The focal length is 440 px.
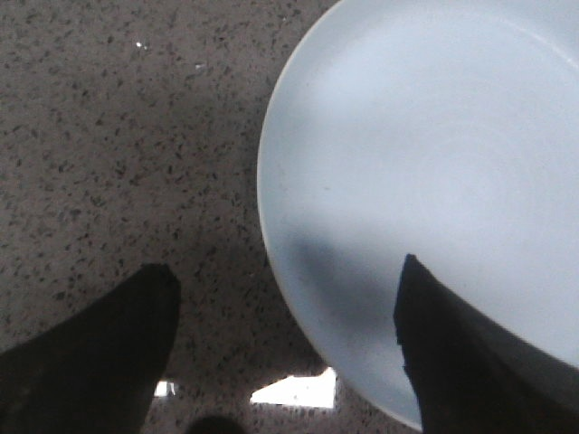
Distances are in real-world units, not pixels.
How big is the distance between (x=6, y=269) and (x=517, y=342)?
16.5 cm

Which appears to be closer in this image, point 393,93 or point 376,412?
point 376,412

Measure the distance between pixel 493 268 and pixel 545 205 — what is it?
3.9 cm

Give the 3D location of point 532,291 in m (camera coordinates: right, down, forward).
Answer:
(0.102, 0.040, 0.189)

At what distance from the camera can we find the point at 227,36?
190 millimetres

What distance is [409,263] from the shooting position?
0.117 meters

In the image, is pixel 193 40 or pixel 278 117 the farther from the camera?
pixel 193 40

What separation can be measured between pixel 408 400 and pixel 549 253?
9.0cm

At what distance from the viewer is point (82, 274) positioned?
16.6 cm

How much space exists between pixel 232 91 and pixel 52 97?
69 mm

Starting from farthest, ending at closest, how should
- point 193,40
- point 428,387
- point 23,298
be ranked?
point 193,40 > point 23,298 > point 428,387

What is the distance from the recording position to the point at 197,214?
0.175 meters

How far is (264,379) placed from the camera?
16.9 centimetres

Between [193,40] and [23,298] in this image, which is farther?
[193,40]

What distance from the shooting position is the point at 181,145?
0.179 meters

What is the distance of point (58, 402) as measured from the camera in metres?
0.068

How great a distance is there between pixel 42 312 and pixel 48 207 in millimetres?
38

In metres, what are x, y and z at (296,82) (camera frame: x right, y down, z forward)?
(0.002, -0.044, 0.170)

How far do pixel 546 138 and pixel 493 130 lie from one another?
0.085 feet

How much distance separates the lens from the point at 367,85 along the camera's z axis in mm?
191

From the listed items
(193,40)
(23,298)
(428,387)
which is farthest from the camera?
(193,40)

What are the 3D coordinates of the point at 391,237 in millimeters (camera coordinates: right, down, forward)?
(42, 17, 184)

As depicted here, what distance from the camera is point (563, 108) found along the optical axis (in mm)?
204
